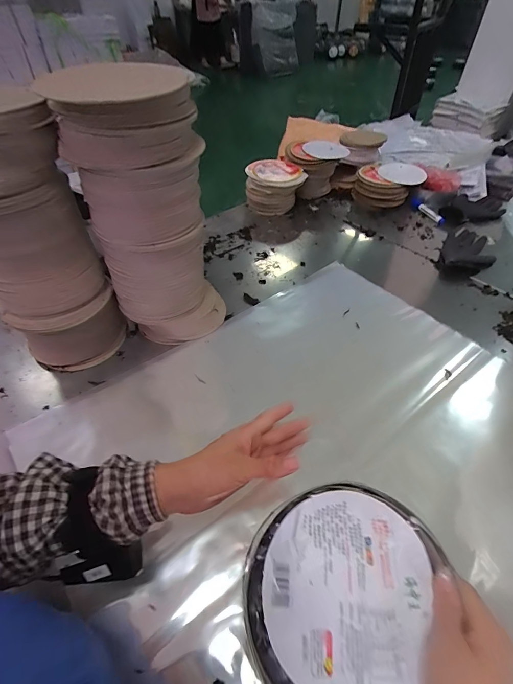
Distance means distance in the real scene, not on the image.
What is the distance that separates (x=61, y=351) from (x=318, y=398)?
44.3cm

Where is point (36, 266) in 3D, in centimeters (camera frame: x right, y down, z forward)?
(-30.6, -10.5, 47.6)

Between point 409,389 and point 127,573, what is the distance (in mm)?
479

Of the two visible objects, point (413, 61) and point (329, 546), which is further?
point (413, 61)

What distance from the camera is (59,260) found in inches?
19.38

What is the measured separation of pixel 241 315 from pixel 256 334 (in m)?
0.059

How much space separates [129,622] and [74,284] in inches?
17.02

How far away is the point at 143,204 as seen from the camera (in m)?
0.434

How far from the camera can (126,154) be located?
381 millimetres

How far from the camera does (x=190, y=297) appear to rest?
0.589 m

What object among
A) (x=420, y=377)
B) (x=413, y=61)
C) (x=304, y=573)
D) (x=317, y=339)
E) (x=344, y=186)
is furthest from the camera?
(x=413, y=61)

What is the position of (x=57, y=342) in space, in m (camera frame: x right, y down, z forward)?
(-0.331, 0.000, 0.572)

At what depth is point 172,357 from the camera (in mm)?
621

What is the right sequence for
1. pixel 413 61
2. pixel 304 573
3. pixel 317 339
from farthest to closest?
pixel 413 61
pixel 317 339
pixel 304 573

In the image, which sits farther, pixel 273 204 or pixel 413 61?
pixel 413 61

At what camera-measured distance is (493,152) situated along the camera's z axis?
1068mm

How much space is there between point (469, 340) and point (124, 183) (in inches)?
25.21

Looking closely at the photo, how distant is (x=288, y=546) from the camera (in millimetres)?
321

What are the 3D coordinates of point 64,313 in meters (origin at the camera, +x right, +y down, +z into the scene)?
(-0.289, -0.043, 0.517)

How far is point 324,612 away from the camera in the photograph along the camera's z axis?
0.299 meters

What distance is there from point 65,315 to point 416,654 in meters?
0.568

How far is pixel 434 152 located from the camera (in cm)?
123.2

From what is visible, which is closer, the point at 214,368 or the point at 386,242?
the point at 214,368
